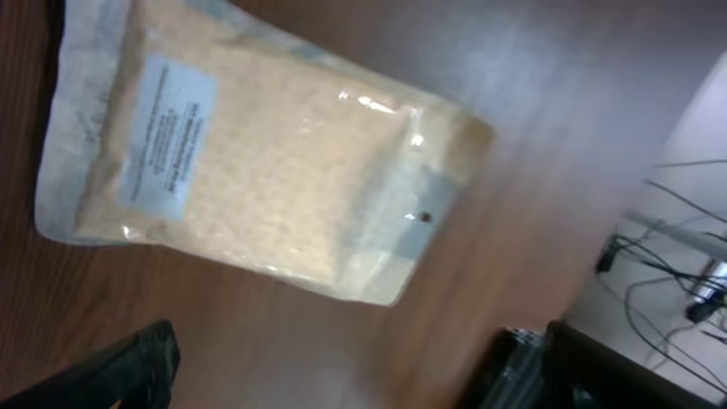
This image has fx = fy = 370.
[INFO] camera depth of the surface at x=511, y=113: 25.6 centimetres
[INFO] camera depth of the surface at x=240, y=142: 19.6 centimetres
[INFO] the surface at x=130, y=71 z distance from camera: 17.3 centimetres
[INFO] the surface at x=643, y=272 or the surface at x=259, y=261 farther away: the surface at x=643, y=272
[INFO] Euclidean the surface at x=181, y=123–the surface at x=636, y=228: 153.2 centimetres
